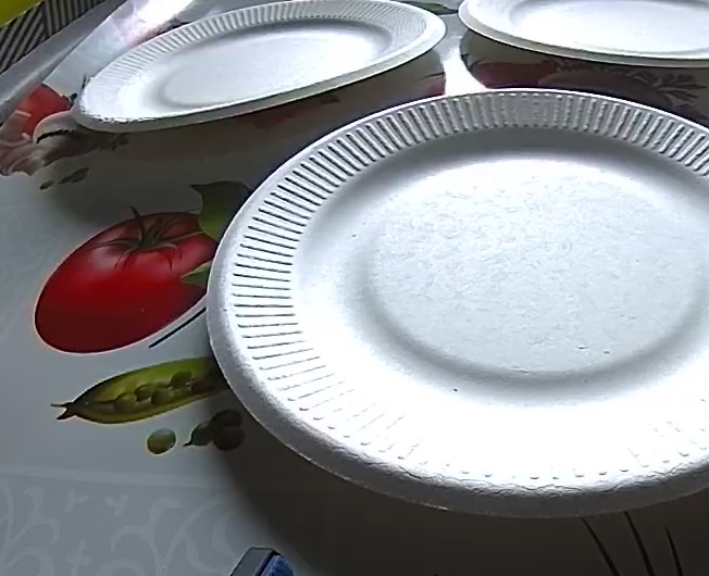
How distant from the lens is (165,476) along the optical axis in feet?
0.481

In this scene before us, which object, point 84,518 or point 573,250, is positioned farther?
point 573,250

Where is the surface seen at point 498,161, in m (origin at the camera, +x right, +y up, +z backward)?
(0.047, 0.043, -0.219)

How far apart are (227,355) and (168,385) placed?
25mm

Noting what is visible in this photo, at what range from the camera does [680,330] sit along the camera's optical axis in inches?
5.93

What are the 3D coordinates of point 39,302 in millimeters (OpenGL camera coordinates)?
(-107, -1, -209)

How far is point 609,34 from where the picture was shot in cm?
30.9

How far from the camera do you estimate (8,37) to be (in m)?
0.462

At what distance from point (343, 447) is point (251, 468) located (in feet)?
0.095

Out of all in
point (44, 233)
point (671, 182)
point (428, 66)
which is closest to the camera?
point (671, 182)

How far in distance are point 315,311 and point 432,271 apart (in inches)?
1.33

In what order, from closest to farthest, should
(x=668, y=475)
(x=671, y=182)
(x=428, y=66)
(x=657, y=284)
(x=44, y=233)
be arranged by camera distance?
(x=668, y=475)
(x=657, y=284)
(x=671, y=182)
(x=44, y=233)
(x=428, y=66)

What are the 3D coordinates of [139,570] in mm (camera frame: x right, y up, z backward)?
(-49, -57, -129)

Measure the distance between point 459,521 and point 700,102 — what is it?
0.213 meters

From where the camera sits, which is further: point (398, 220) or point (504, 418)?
point (398, 220)

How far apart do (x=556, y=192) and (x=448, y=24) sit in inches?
7.13

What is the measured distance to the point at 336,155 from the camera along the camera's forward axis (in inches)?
8.74

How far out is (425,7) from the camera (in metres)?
0.372

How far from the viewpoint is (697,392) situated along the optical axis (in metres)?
0.130

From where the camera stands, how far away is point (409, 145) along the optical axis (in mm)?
226

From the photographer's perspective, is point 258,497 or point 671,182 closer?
point 258,497

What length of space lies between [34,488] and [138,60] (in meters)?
0.252

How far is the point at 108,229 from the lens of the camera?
234 mm
